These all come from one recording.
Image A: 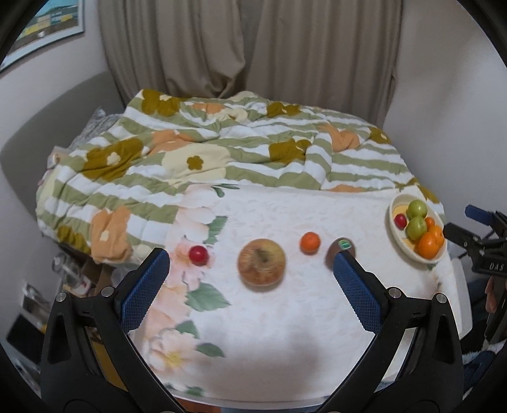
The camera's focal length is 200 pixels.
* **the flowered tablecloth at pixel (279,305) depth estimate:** 26.3 centimetres
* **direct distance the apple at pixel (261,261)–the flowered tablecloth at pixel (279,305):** 8.3 centimetres
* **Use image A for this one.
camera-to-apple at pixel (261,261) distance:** 25.6 centimetres
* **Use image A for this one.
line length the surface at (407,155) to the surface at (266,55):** 114.1 centimetres
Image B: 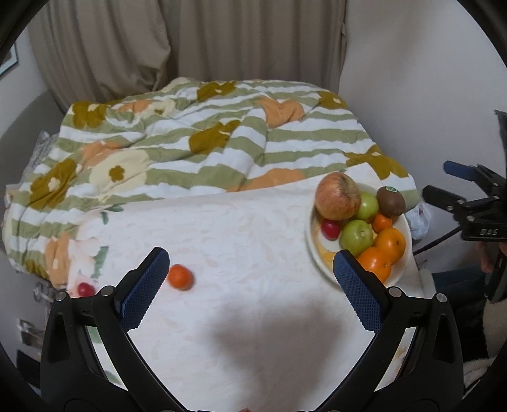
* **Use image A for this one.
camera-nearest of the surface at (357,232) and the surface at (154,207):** the surface at (357,232)
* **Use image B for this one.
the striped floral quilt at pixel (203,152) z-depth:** 67.0 centimetres
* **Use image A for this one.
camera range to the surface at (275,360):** 20.1 centimetres
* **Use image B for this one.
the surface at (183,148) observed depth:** 66.1 centimetres
